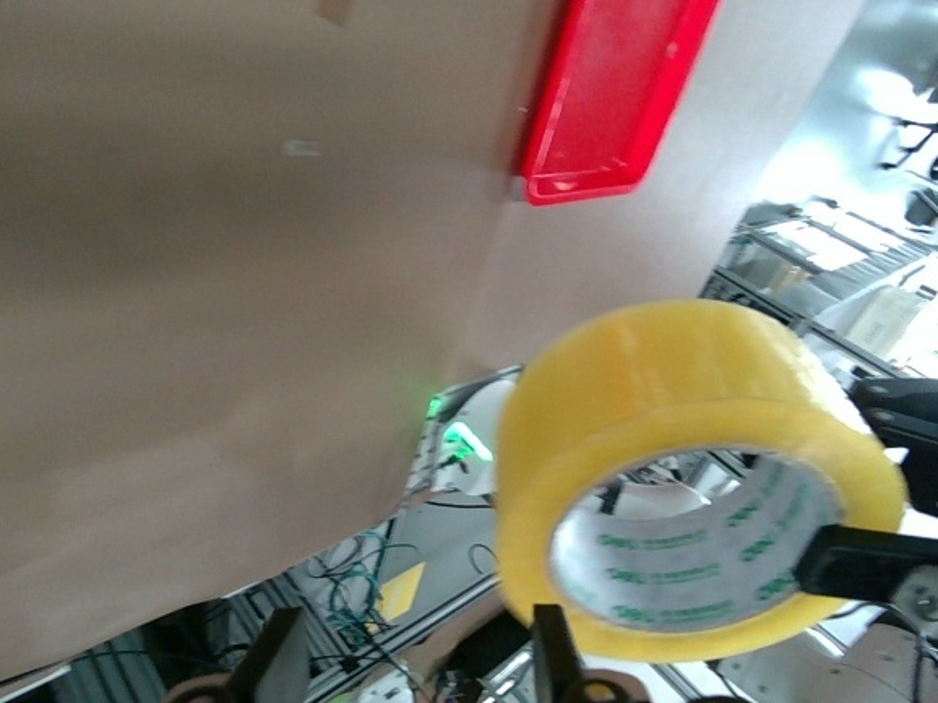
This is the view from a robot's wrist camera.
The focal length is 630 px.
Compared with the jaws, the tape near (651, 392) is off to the right.
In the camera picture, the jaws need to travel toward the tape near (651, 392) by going up.
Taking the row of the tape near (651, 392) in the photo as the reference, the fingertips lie below it.
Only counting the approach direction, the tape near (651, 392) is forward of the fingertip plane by 3.4 in.
